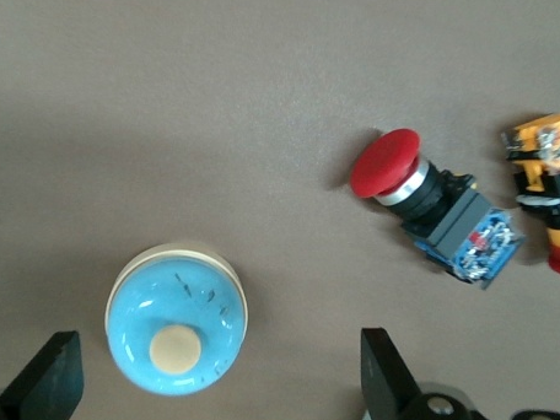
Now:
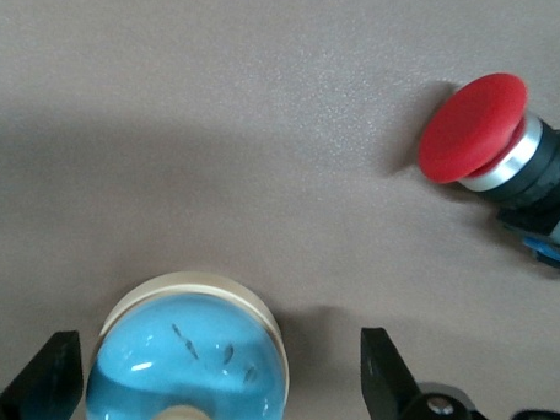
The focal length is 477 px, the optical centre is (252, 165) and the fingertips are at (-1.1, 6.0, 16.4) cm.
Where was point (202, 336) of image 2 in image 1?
[195, 282]
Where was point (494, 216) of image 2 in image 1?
[399, 225]
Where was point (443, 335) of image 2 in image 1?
[357, 305]
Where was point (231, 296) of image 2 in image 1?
[214, 261]
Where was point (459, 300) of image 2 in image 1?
[370, 281]
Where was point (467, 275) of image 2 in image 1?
[377, 265]
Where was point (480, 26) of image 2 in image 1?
[402, 93]
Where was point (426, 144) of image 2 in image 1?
[357, 170]
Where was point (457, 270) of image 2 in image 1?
[371, 260]
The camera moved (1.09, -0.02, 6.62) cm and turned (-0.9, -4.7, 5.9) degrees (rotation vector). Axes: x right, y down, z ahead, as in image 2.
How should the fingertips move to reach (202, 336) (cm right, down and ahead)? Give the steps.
Match in image 1: (195, 282)
Lens distortion: small
Corrected for the turn = (195, 282) rotated by (0.9, 4.7, -5.9) degrees = (246, 277)
Disparity in y = 277 - 336 = -59 px
Pixels from centre = 277 - 165 = 112 px
Depth = (focal length * move down - pixels from centre * move ahead) / disparity = (477 * (-0.02) - 112 * 6.62) / (-59) = (-9.54 - 741.44) / (-59) = -750.98 / (-59) = 12.7 cm
Right of the camera = (x - centre x) * depth / focal length = (202 - 252) * 12.7 / 477 = -1.3 cm
Down from the camera = (y - centre y) * depth / focal length = (336 - 165) * 12.7 / 477 = 4.6 cm
From the fingertips = (right, down, depth) - fingertips = (-1.3, 4.6, 12.7) - (-1.1, 6.0, 16.4) = (-0.2, -1.4, -3.7) cm
If I closed now, would that point be between the fingertips? no
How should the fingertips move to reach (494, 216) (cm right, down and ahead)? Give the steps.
Match in image 1: (399, 225)
Lens distortion: small
Corrected for the turn = (399, 225) rotated by (0.9, 4.7, -5.9) degrees = (448, 201)
Disparity in x = 448 - 494 = -46 px
Pixels from centre = 448 - 252 = 196 px
Depth = (focal length * move right - pixels from centre * move ahead) / disparity = (477 * 1.09 - 196 * 6.62) / (-46) = (519.93 - 1297.52) / (-46) = -777.59 / (-46) = 16.9 cm
Right of the camera = (x - centre x) * depth / focal length = (494 - 252) * 16.9 / 477 = 8.6 cm
Down from the camera = (y - centre y) * depth / focal length = (216 - 165) * 16.9 / 477 = 1.8 cm
From the fingertips = (right, down, depth) - fingertips = (8.6, 1.8, 16.9) - (-1.1, 6.0, 16.4) = (9.7, -4.2, 0.5) cm
If I closed now, would that point be between the fingertips? no
